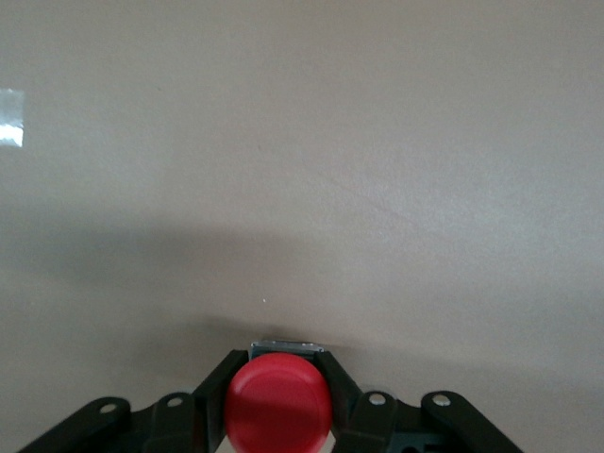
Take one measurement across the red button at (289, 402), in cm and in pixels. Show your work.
Actual size ≈ 3.7 cm
Edge pixels: (226, 402), (330, 402)
Apparent size = 330 - 226 = 104 px
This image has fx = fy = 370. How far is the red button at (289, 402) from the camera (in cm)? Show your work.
Distance = focal length × actual size / apparent size = 370 × 3.7 / 104 = 13.2 cm
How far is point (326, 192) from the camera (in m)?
0.199
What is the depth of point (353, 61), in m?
0.199
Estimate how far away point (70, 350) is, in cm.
19.5
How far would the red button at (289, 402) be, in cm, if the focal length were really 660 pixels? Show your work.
Distance = focal length × actual size / apparent size = 660 × 3.7 / 104 = 23.5 cm
